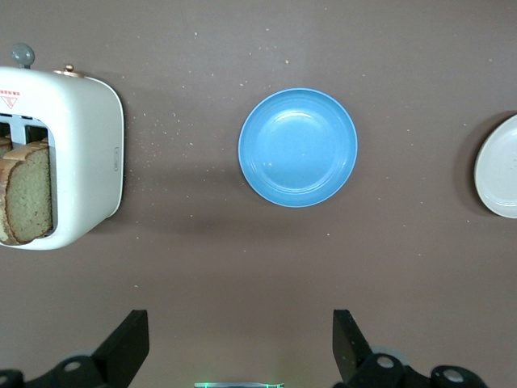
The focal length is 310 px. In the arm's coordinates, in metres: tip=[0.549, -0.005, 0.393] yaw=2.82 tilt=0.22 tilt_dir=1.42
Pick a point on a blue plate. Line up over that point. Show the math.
Blue plate: at (299, 137)
Where the gripper would land: (246, 166)
Error right in the image ≈ 0.092 m
Error up in the image ≈ 0.043 m
Image right, in the arm's axes = (cos(yaw), sin(yaw)) = (cos(2.82), sin(2.82)) = (-0.949, 0.316)
Image up, in the arm's axes = (-sin(yaw), cos(yaw)) = (-0.316, -0.949)
Move = error right × image right + error up × image up = 0.092 × (-0.949, 0.316) + 0.043 × (-0.316, -0.949) = (-0.101, -0.012) m
Goal = tip + move = (0.549, -0.005) + (-0.101, -0.012) = (0.448, -0.017) m
Length of the move = √((-0.101)² + (-0.012)²) = 0.102 m
Lined up before the move (within 0.02 m)? 0.102 ≥ 0.02, so no
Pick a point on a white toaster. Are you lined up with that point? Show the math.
White toaster: at (69, 107)
Where the gripper would land: (246, 166)
Error right in the image ≈ -0.202 m
Error up in the image ≈ 0.106 m
Image right, in the arm's axes = (cos(yaw), sin(yaw)) = (cos(2.82), sin(2.82)) = (-0.949, 0.316)
Image up, in the arm's axes = (-sin(yaw), cos(yaw)) = (-0.316, -0.949)
Move = error right × image right + error up × image up = -0.202 × (-0.949, 0.316) + 0.106 × (-0.316, -0.949) = (0.158, -0.164) m
Goal = tip + move = (0.549, -0.005) + (0.158, -0.164) = (0.707, -0.169) m
Length of the move = √(0.158² + (-0.164)²) = 0.228 m
Lined up (within 0.02 m)? 0.228 ≥ 0.02, so no
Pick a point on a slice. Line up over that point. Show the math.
Slice: at (26, 204)
Where the gripper would land: (246, 166)
Error right in the image ≈ -0.244 m
Error up in the image ≈ 0.004 m
Image right, in the arm's axes = (cos(yaw), sin(yaw)) = (cos(2.82), sin(2.82)) = (-0.949, 0.316)
Image up, in the arm's axes = (-sin(yaw), cos(yaw)) = (-0.316, -0.949)
Move = error right × image right + error up × image up = -0.244 × (-0.949, 0.316) + 0.004 × (-0.316, -0.949) = (0.230, -0.081) m
Goal = tip + move = (0.549, -0.005) + (0.230, -0.081) = (0.779, -0.086) m
Length of the move = √(0.230² + (-0.081)²) = 0.244 m
Lined up before the move (within 0.02 m)? 0.244 ≥ 0.02, so no
